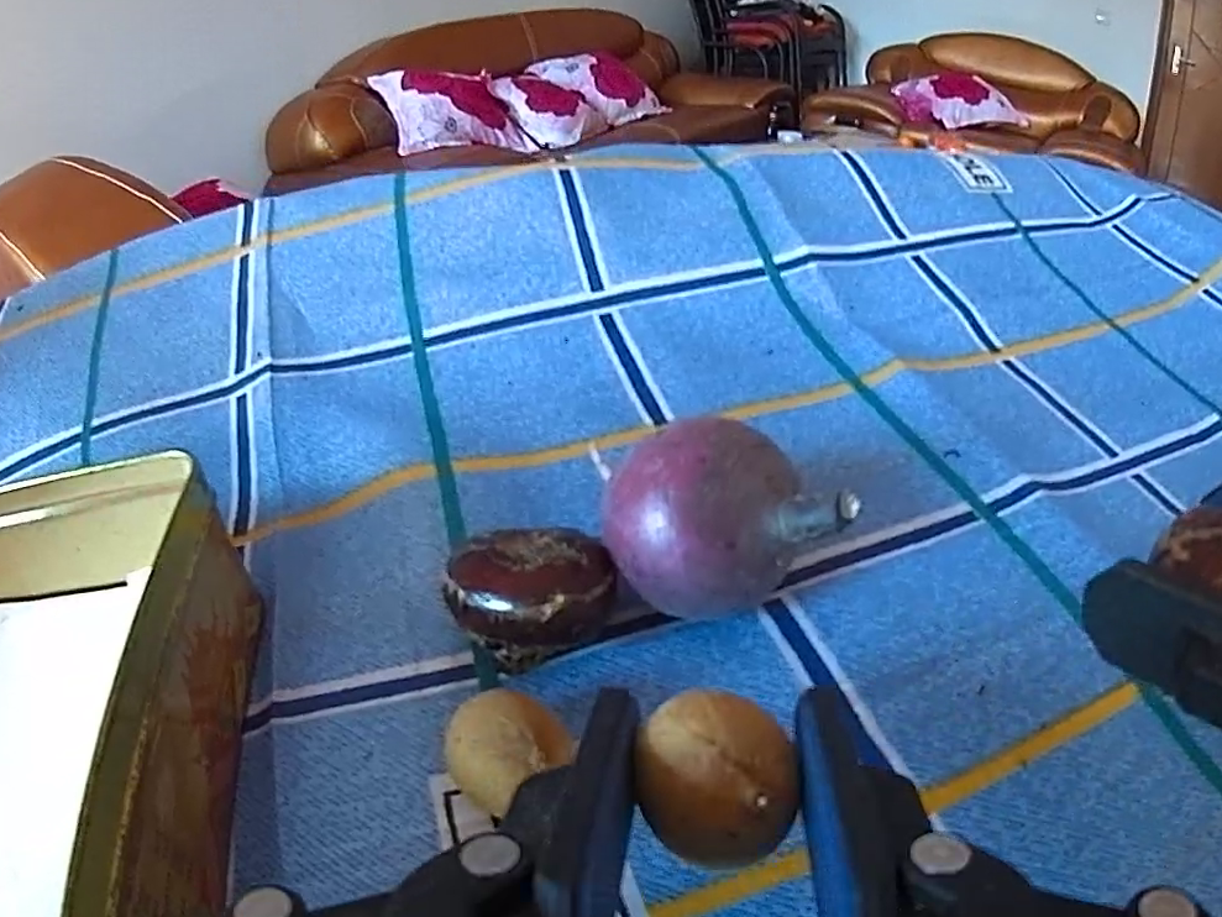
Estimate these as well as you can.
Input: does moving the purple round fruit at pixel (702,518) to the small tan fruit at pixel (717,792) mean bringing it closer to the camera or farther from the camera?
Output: closer
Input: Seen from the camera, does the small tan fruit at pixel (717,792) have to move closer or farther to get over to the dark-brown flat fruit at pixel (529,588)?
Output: farther
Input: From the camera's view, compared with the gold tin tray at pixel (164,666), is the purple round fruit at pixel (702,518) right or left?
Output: right
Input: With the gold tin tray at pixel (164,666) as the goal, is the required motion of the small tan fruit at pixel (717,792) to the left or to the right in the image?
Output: left
